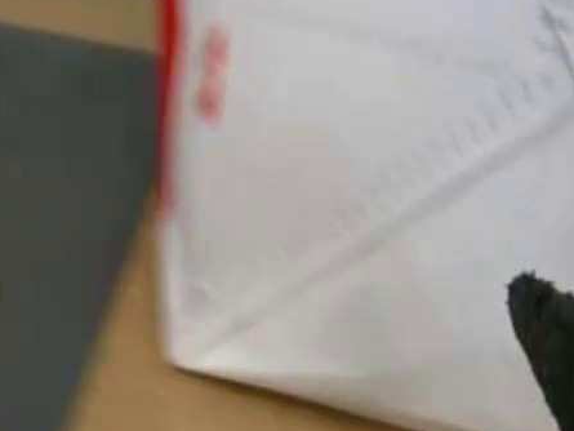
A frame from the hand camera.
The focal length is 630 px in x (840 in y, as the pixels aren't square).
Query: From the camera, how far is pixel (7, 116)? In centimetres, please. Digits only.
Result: 37.2
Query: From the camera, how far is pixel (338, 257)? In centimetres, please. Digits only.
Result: 20.0
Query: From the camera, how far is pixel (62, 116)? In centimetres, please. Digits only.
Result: 39.1
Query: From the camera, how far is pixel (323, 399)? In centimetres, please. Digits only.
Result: 21.1
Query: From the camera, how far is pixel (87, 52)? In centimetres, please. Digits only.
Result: 50.2
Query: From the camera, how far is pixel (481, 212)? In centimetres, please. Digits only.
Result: 18.9
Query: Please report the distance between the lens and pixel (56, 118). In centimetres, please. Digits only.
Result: 38.6
